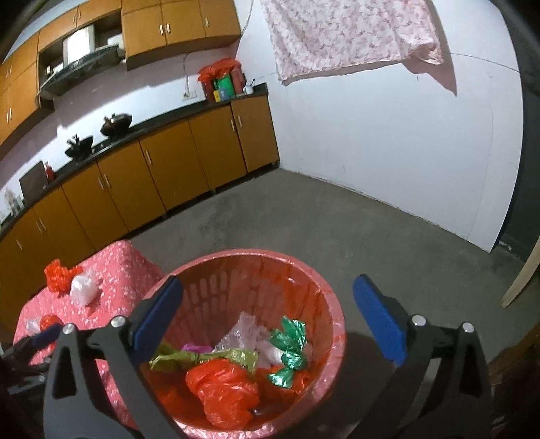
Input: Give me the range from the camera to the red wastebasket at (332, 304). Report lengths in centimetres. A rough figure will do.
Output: approx. 21 cm
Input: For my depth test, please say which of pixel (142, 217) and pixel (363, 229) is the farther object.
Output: pixel (142, 217)
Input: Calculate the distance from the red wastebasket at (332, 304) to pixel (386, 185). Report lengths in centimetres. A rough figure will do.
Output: approx. 115 cm
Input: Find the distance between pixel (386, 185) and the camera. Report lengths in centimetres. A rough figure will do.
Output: approx. 111 cm
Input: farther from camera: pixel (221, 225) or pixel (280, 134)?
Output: pixel (280, 134)
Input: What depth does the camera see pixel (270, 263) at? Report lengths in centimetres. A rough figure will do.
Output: approx. 31 cm
